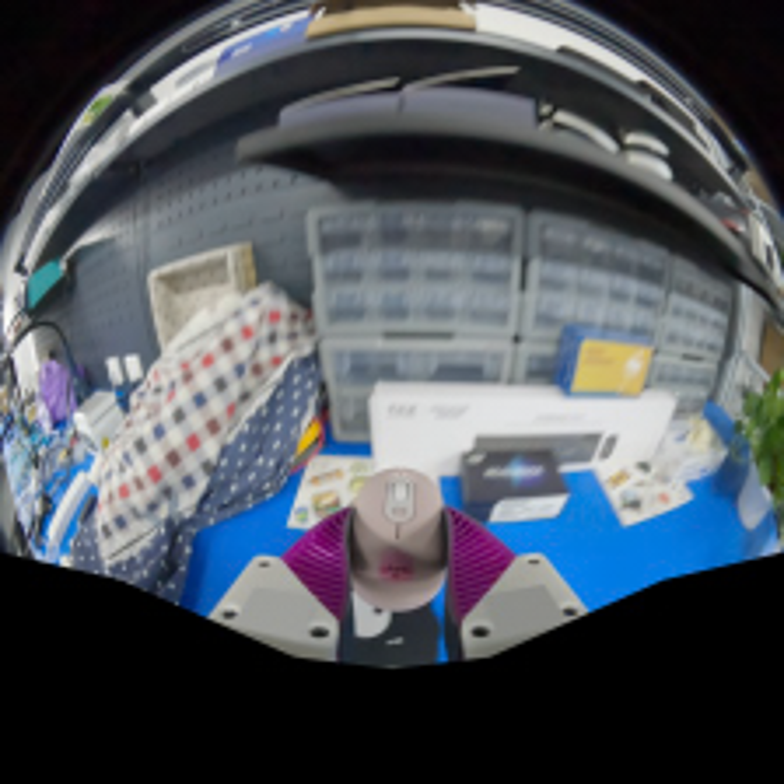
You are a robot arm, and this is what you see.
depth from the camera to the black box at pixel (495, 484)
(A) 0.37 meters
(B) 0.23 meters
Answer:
(A)
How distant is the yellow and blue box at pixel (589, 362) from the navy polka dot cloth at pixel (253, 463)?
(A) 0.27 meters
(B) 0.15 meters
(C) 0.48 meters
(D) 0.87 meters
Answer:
(C)
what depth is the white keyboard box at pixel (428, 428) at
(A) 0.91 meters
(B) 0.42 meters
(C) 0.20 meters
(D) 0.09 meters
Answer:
(B)
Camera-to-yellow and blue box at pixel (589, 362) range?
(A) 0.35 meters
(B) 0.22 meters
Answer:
(A)
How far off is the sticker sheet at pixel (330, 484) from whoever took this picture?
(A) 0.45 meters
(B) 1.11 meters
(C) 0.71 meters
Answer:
(A)
